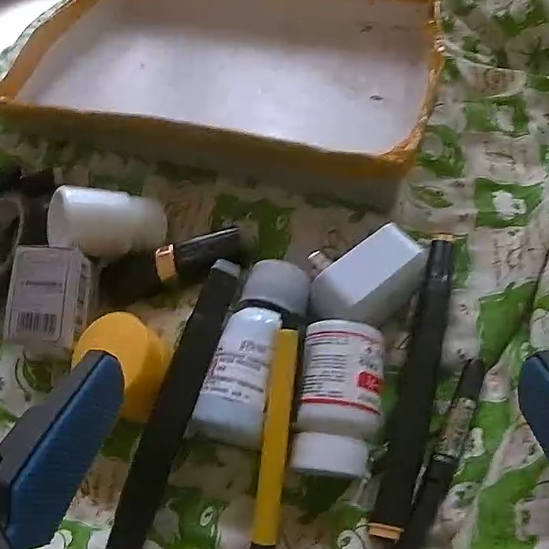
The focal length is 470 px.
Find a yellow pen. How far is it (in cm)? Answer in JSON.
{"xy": [279, 400], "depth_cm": 16.5}
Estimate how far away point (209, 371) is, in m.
0.174
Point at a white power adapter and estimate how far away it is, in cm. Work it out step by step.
Location: (372, 280)
Opposite edges: (327, 318), (415, 241)
Apparent size = √((415 - 327)² + (318 - 241)²) = 117 px
Physical size ≈ 5.1 cm
Distance = focal length · physical size / apparent size = 470 · 5.1 / 117 = 20.5 cm
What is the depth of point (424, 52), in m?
0.322
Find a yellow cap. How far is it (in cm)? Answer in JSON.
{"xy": [118, 335], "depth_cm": 17.4}
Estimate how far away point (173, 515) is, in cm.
15.6
